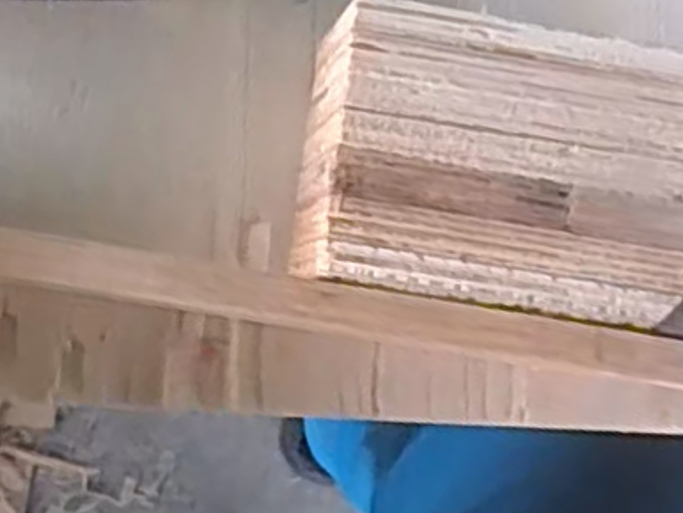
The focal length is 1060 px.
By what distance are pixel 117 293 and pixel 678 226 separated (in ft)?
0.571

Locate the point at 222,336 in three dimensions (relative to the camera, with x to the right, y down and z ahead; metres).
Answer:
(-0.043, 0.028, 0.379)

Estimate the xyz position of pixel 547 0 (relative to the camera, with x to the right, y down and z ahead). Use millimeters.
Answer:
(76, -98, 416)

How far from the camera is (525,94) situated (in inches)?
13.57

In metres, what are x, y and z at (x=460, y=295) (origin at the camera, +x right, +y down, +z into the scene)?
(0.034, 0.011, 0.334)

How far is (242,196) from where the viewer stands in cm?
38.6

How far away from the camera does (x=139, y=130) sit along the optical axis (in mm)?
379

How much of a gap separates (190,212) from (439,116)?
0.098 meters

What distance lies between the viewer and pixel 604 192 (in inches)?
13.64

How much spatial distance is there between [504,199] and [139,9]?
5.90 inches

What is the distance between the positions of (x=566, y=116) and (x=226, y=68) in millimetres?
122

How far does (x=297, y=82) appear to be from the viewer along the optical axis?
395 millimetres

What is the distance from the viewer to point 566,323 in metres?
0.336

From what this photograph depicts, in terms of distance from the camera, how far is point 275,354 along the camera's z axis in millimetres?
381

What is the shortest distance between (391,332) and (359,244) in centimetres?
2.8

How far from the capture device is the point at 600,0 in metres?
0.421

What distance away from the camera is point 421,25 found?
1.109 feet
